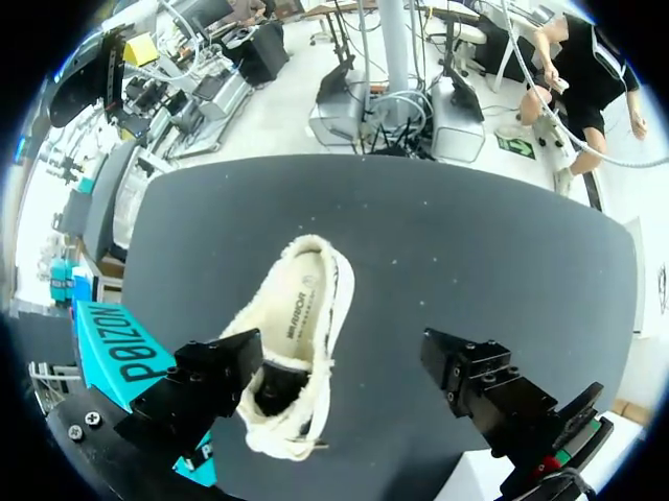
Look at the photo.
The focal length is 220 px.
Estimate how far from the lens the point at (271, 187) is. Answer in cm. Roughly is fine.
29 cm.

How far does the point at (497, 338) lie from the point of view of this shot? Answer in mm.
That's 188 mm.

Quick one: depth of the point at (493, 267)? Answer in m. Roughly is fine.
0.20 m or so.

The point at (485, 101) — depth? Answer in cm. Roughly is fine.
About 100 cm from the camera.

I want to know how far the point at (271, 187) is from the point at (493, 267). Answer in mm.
Just about 304 mm.

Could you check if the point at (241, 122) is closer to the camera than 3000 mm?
yep

